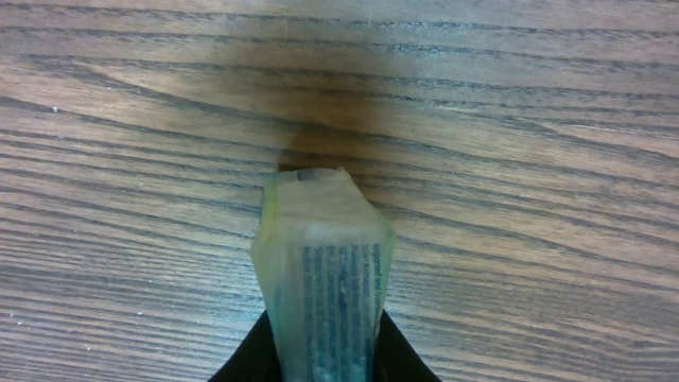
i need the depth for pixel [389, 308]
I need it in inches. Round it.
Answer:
From where the picture was taken, pixel [389, 308] is about 5in away.
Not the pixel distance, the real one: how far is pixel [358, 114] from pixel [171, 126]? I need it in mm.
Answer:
The segment joining pixel [358, 114] and pixel [171, 126] has a length of 58mm.
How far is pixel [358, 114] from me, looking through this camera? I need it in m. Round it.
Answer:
The camera is separated from pixel [358, 114] by 0.10m.
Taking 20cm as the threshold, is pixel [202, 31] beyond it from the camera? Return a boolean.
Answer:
False
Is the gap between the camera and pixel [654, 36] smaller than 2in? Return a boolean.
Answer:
False
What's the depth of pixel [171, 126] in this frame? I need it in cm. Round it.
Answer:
Pixel [171, 126] is at a depth of 11cm.
